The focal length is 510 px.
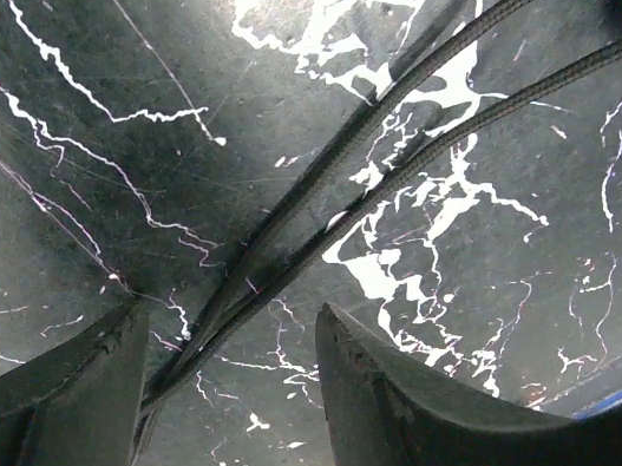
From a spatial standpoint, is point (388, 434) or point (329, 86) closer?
point (388, 434)

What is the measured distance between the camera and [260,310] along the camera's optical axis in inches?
6.51

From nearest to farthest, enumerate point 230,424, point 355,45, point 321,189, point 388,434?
point 388,434 → point 355,45 → point 321,189 → point 230,424

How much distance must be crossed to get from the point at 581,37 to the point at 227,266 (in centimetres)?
11.3

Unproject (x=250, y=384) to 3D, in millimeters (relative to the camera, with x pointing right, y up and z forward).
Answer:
(-23, -57, 190)

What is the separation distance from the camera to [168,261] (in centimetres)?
13.7

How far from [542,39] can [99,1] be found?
11.1 centimetres

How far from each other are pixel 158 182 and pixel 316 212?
1.88 inches

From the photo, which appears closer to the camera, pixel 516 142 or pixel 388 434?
pixel 388 434

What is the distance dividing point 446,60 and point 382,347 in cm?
7.2

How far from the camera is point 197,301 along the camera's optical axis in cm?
15.1

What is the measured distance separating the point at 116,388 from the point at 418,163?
100 millimetres

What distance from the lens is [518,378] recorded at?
0.916 feet

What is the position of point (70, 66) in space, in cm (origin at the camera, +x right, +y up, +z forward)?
(-4.8, 3.3, 9.6)

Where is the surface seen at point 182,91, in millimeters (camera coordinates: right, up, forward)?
(-28, 31, 109)

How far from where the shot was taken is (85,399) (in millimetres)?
82

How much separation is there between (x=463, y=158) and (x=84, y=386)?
0.12 metres

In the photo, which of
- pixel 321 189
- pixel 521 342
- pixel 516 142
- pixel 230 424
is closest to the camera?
pixel 321 189

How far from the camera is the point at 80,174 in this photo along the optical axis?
11.1 centimetres

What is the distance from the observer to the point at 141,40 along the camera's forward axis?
0.10 metres

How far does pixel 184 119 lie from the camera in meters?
0.11

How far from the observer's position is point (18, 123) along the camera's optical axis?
9.8cm

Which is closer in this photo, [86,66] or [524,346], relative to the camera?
[86,66]
